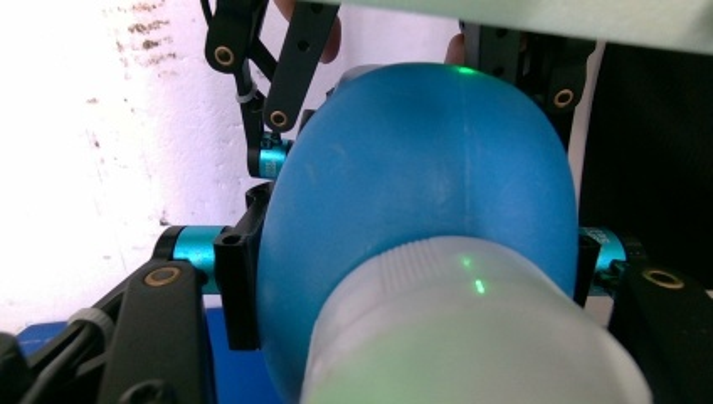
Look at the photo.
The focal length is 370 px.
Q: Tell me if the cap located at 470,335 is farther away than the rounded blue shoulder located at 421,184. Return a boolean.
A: False
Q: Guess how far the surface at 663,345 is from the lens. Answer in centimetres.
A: 6.6 cm
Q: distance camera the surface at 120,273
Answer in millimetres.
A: 306 mm
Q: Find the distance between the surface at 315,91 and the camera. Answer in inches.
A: 10.9 in
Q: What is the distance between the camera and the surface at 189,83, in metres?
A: 0.269 m
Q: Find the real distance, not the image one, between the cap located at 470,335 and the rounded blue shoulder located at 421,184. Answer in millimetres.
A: 35 mm
